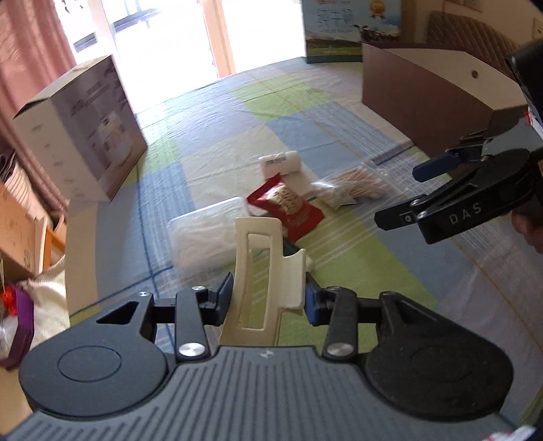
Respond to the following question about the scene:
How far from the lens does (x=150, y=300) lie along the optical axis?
0.09 m

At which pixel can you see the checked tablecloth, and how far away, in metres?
(356, 271), 0.214 metres

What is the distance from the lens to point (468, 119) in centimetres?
20.5

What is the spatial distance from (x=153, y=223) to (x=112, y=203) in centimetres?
9.5

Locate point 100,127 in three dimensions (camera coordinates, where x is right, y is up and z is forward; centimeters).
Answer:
(-22.3, 12.0, 27.3)

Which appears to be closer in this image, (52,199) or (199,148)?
(199,148)

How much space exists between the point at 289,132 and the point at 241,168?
9.8 cm

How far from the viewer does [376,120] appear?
363mm

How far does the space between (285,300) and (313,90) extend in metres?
0.44

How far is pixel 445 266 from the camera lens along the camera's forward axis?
0.20 metres

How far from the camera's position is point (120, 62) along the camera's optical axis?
1083 millimetres

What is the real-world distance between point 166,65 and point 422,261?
64.03 inches

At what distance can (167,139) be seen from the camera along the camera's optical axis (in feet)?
1.30

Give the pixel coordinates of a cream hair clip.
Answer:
(258,257)

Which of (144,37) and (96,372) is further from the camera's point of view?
(144,37)

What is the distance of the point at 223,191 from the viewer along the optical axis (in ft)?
0.98

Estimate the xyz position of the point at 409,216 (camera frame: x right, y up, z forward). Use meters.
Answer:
(0.097, 0.000, 0.154)

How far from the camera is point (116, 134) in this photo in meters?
0.31

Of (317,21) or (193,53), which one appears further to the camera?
(193,53)
